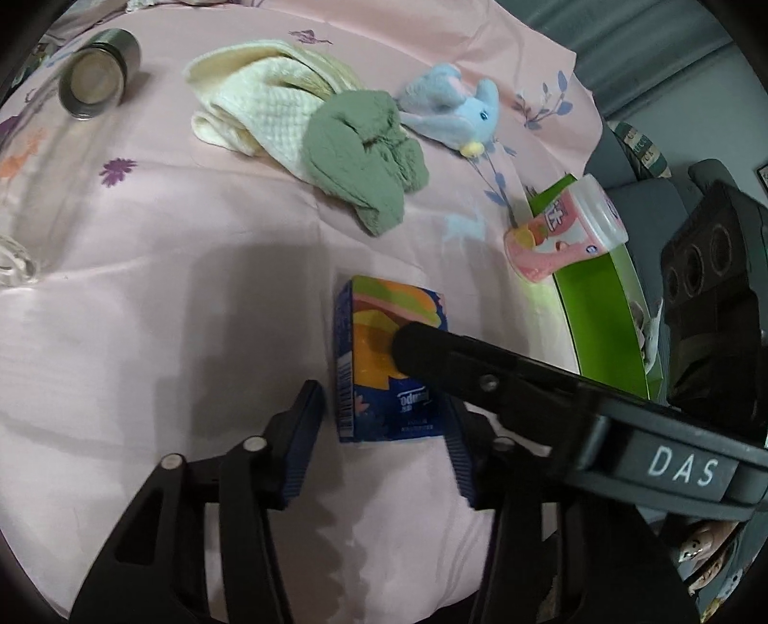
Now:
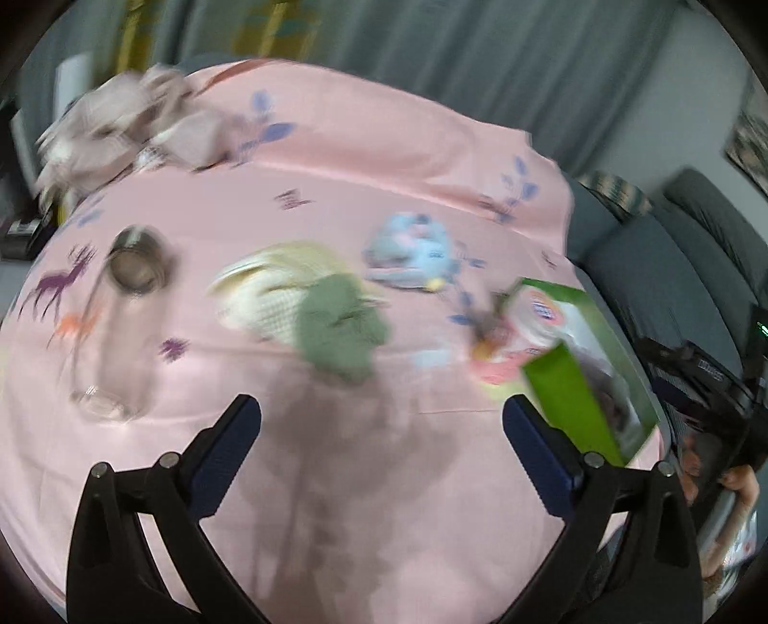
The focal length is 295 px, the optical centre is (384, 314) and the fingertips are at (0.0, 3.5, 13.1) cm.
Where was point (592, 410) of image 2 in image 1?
[629, 337]
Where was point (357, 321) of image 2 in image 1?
[389, 151]
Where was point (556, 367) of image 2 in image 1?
[592, 282]
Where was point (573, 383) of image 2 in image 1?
[609, 305]
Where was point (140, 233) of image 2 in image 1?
[116, 32]
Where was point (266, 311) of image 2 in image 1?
[268, 108]
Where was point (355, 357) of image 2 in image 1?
[384, 194]
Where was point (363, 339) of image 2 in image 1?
[396, 174]
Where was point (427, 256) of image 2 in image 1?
[473, 112]
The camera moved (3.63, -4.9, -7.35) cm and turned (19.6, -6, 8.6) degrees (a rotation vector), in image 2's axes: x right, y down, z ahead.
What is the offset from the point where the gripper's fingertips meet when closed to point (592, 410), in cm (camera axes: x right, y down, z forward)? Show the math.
Match in image 1: (629, 337)
Lens distortion: too large to triangulate
Depth ≈ 24.1 cm
Right of the camera ≈ 21.8 cm
Down from the camera ≈ 10.0 cm
From the fingertips = (right, down, depth) - fingertips = (21.8, 10.0, 24.1) - (0.0, 3.5, 13.1) = (21.8, 6.5, 11.0) cm
Would closing now pinch that exact spot? no
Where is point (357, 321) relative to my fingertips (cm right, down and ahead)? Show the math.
Match in image 1: (389, 151)
Lens distortion: too large to triangulate
Depth ≈ 25.5 cm
Right of the camera = (x - centre x) × depth / focal length = (357 - 384) × 25.5 / 295 = -2.3 cm
Down from the camera = (y - centre y) × depth / focal length = (321 - 314) × 25.5 / 295 = 0.6 cm
From the fingertips = (right, down, depth) - fingertips = (-2.3, 0.6, 25.5) - (0.0, 3.5, 13.1) = (-2.3, -2.9, 12.4) cm
Would closing now pinch that exact spot? no
